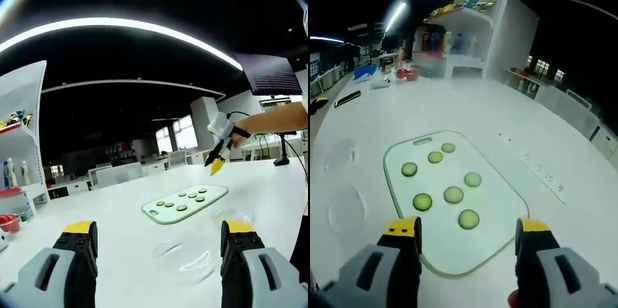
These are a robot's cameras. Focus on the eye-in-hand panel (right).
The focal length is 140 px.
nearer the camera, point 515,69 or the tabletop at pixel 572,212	the tabletop at pixel 572,212
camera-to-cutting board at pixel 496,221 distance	19.6 centimeters
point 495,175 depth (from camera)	26.6 centimeters
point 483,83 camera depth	83.4 centimeters
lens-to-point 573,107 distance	62.0 centimeters
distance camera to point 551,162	33.4 centimeters
